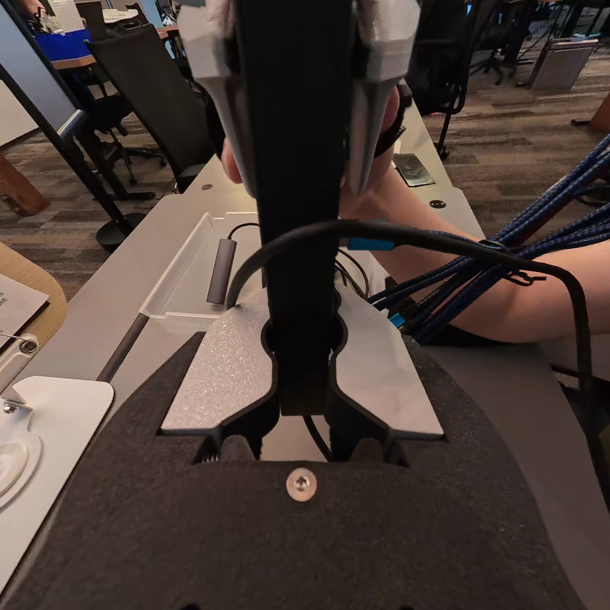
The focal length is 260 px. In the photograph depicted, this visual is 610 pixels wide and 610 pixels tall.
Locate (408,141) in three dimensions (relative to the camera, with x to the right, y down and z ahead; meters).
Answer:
(0.345, -0.543, 0.852)

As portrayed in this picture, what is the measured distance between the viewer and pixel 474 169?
200.9cm

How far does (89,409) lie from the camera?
33.2 cm

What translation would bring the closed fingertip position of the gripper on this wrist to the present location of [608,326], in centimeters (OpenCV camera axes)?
(29.9, 3.0, 10.8)

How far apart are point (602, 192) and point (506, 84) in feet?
8.789

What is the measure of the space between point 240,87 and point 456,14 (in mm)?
2047

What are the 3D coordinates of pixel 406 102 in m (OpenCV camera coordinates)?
(0.236, -0.472, 0.598)

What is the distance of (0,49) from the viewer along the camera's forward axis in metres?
0.509

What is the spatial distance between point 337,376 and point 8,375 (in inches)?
11.79

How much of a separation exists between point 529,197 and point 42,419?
8.050 ft

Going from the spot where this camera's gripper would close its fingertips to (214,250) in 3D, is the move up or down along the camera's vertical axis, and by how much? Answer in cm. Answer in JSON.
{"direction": "up", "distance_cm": 8.8}

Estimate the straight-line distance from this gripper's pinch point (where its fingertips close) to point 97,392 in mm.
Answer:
368

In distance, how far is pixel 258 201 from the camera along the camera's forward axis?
68 millimetres

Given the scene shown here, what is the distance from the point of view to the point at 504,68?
3564 millimetres

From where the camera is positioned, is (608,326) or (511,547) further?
(608,326)

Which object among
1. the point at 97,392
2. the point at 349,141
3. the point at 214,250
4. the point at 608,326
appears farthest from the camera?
the point at 214,250

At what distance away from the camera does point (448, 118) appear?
5.028 feet

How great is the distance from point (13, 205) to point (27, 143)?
100.69 inches

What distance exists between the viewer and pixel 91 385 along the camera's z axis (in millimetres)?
353

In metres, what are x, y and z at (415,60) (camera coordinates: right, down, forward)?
(0.650, -1.446, 1.512)

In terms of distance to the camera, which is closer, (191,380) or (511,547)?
(511,547)

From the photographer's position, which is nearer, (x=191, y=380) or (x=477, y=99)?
(x=191, y=380)

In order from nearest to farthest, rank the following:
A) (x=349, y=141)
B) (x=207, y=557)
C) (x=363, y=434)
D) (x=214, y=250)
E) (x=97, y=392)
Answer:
(x=207, y=557), (x=363, y=434), (x=349, y=141), (x=97, y=392), (x=214, y=250)

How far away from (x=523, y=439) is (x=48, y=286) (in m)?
0.526

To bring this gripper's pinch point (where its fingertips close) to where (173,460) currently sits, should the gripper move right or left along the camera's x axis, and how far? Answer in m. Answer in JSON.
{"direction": "left", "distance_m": 0.028}

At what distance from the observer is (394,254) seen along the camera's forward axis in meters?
0.256

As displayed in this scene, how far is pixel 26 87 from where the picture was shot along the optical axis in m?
0.545
